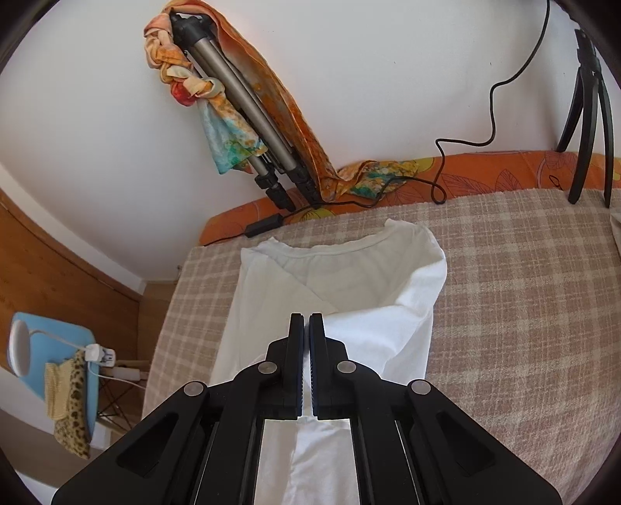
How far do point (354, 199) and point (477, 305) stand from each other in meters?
0.202

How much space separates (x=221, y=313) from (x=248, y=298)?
0.067m

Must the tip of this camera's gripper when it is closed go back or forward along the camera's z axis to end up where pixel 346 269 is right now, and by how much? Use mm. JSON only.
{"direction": "forward", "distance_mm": 125}

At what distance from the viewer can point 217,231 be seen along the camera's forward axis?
0.468 meters

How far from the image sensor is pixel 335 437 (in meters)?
0.161

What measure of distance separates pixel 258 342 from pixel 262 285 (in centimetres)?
7.2

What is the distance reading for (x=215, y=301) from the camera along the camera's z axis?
13.63 inches

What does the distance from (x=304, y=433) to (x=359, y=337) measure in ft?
0.405

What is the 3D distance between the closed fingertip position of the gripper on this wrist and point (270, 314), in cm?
15.0

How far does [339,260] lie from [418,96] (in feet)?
0.710

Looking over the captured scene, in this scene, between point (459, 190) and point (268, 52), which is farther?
point (459, 190)

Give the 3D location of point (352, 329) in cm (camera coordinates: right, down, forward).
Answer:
(2.8, 4.4, 13.7)

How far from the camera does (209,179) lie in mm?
411

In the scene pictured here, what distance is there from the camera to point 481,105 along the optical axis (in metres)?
0.182

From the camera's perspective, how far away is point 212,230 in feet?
1.581

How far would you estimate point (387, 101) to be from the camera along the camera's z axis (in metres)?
0.224

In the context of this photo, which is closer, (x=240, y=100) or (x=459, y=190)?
(x=240, y=100)

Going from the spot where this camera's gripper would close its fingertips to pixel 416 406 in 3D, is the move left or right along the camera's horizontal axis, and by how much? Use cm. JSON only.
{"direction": "right", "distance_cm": 3.2}

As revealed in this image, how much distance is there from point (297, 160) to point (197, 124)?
0.175 metres

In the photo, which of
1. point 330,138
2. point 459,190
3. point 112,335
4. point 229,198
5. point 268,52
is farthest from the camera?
point 112,335

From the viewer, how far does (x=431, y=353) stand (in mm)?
167

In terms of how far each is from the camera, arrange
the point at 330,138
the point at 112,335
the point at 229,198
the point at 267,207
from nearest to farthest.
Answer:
the point at 330,138 < the point at 267,207 < the point at 229,198 < the point at 112,335

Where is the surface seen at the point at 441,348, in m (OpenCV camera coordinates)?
(0.111, 0.075, 0.165)

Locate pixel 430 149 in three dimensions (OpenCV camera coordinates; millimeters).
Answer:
(165, -143, 264)

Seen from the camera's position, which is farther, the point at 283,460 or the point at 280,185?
the point at 280,185

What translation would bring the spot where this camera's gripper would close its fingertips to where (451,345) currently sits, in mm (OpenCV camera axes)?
(119, 37, 32)

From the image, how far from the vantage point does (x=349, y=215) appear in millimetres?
294
